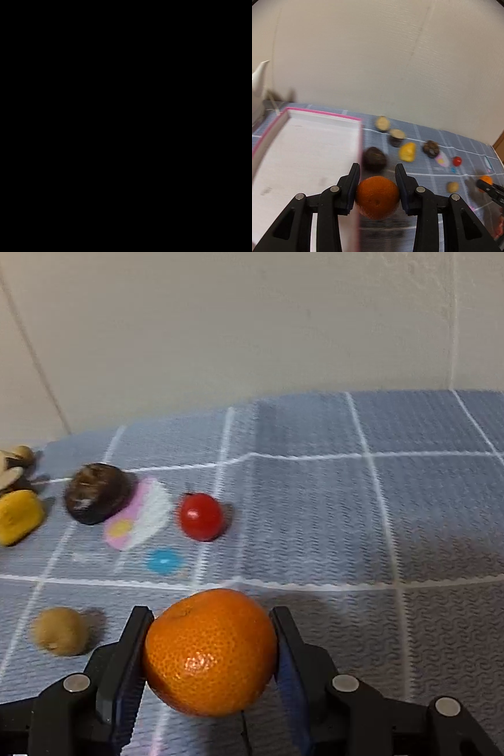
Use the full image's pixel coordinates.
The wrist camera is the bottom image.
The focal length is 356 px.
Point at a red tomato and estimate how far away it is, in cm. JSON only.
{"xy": [199, 516], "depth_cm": 19.3}
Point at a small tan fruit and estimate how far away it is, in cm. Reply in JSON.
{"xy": [59, 630], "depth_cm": 15.6}
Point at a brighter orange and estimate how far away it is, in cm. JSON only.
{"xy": [209, 651], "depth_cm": 8.7}
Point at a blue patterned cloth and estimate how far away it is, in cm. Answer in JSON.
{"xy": [448, 579], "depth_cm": 14.7}
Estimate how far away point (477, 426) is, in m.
0.22
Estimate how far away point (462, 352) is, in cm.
23.8
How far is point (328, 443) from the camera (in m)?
0.24
